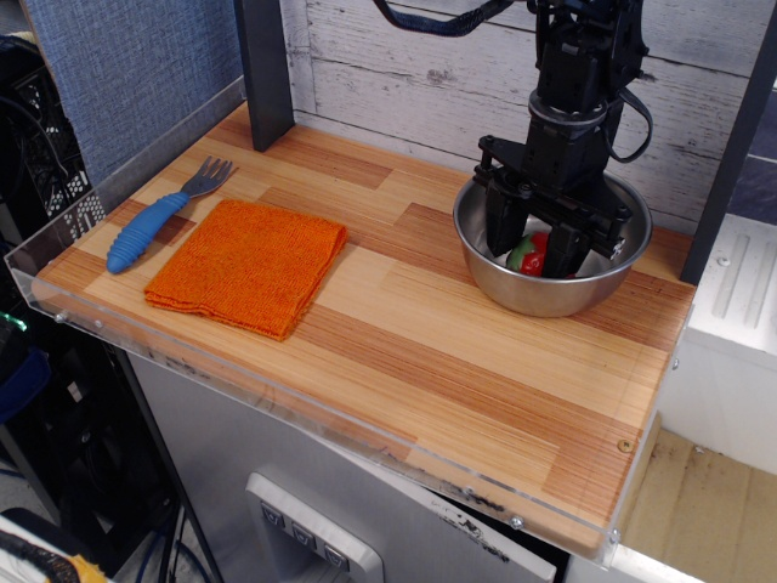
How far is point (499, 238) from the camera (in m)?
0.45
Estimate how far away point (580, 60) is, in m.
0.35
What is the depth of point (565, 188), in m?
0.40
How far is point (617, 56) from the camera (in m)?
0.35
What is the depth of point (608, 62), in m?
0.36
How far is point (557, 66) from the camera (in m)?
0.36
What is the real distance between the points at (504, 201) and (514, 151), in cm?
2.9
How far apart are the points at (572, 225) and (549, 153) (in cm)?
4.2
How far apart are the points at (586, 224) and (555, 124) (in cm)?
6.2
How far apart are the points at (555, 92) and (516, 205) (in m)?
0.09
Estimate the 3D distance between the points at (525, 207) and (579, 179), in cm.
3.8
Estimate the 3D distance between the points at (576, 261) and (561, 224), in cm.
4.0
